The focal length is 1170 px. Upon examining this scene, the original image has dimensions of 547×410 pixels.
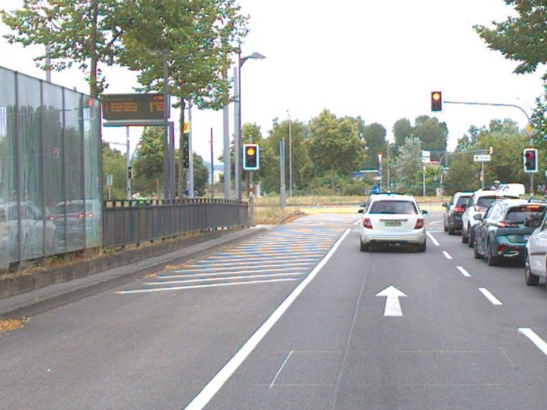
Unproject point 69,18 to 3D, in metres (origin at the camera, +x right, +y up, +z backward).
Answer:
(-4.06, 3.58, -24.13)

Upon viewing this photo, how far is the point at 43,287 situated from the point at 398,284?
234 inches

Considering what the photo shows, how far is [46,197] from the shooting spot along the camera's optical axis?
1814cm

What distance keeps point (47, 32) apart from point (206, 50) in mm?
9454

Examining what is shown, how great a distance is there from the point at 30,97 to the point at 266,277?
238 inches

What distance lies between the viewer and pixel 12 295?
1604cm

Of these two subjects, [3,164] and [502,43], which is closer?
[3,164]

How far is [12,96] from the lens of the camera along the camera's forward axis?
1688 centimetres

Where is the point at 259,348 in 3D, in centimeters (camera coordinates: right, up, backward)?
(-14, -135, -1171)

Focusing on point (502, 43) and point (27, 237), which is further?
point (502, 43)

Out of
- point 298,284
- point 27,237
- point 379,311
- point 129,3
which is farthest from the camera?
point 129,3

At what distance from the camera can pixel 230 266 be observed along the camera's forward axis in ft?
80.5

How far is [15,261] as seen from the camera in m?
16.8

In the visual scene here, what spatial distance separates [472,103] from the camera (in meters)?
49.9

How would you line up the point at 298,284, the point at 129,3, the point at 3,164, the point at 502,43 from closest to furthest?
the point at 3,164 → the point at 298,284 → the point at 129,3 → the point at 502,43

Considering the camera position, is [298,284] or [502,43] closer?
[298,284]

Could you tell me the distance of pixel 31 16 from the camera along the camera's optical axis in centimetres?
2340

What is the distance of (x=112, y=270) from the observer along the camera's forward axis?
21152 millimetres

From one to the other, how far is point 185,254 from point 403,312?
11956 mm

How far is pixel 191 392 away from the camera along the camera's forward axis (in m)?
9.14

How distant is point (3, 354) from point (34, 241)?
6411 mm

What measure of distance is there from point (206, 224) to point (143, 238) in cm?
883

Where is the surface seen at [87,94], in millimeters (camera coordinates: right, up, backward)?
(-3170, 1814, -20642)
